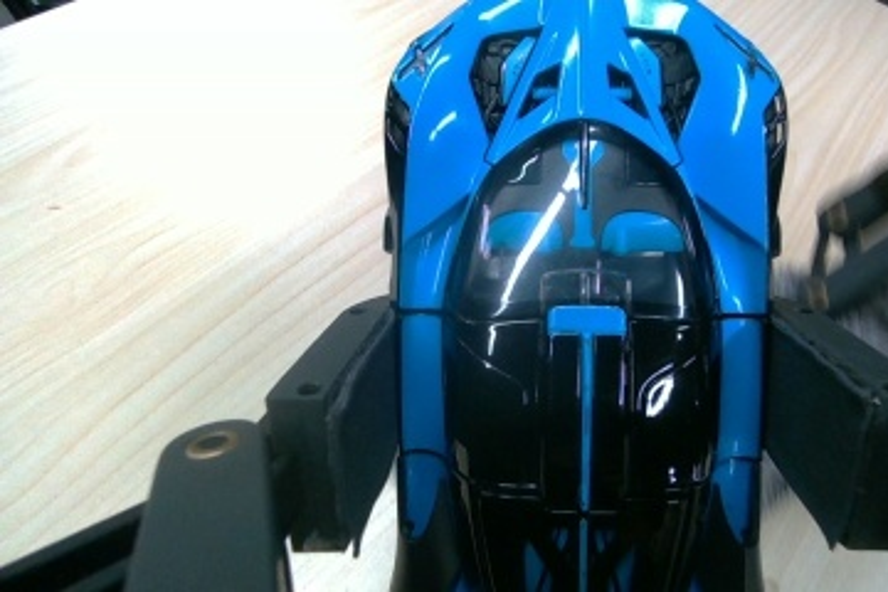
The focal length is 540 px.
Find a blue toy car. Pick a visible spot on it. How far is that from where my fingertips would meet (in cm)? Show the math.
Where the fingertips would meet: pixel (571, 326), depth ≈ 11.2 cm
Blue toy car: pixel (585, 117), depth ≈ 8.0 cm
Forward = object depth - fingertip depth = 8.0 - 11.2 = -3.2 cm
Right of the fingertips ≈ -0.1 cm
Down from the fingertips ≈ -3.3 cm
Distance = sqrt(forward^2 + right^2 + down^2) = sqrt((-3.2)^2 + (-0.1)^2 + (-3.3)^2) = 4.6 cm
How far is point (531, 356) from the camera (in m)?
0.074
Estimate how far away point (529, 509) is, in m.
0.073
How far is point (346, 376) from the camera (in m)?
0.069
